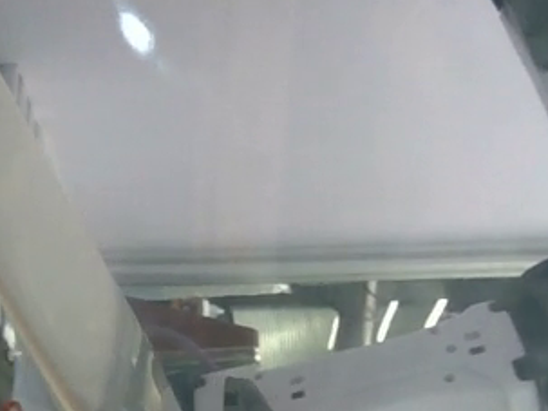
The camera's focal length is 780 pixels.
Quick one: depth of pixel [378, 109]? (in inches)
27.4in
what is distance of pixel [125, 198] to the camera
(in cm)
75.5cm
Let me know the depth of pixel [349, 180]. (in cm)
76.2cm
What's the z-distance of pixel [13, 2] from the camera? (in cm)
57.0cm
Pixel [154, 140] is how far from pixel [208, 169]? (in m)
0.062m
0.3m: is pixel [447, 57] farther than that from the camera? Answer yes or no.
yes
